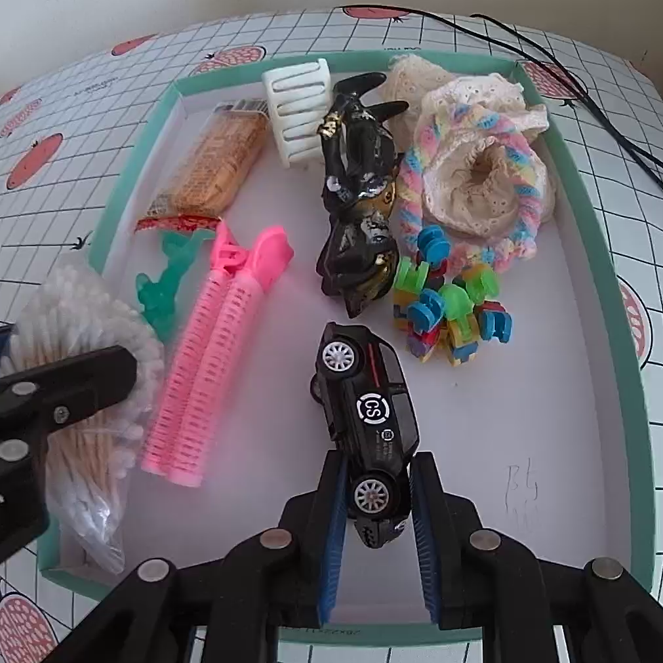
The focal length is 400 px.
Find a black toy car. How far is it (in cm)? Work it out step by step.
Position in the image: (358, 384)
Edges: (339, 325), (402, 530)
Size in pixels = sqrt((402 - 339)^2 + (530 - 325)^2) = 214 px
Actual size ≈ 6.7 cm
Distance from the camera = focal length * actual size / size in pixels = 400 * 6.7 / 214 = 12.5 cm
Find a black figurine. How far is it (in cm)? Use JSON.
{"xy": [358, 260], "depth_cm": 14.4}
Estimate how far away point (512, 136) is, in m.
0.142
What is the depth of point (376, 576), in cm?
13.2
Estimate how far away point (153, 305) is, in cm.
15.4
